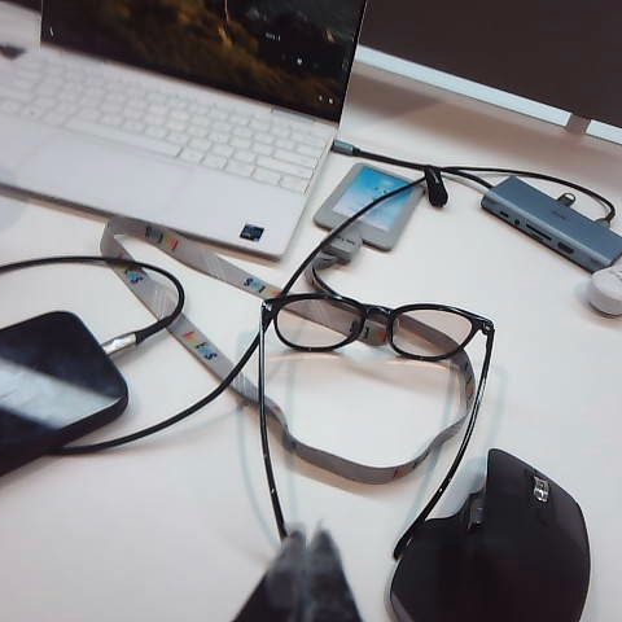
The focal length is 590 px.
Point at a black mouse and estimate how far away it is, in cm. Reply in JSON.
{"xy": [506, 560], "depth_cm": 24.4}
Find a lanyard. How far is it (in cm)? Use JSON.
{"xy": [198, 255], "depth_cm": 40.4}
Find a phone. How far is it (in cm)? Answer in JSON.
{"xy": [31, 385], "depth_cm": 29.9}
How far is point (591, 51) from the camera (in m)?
0.613
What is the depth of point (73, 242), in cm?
39.5
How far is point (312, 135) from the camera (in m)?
0.544
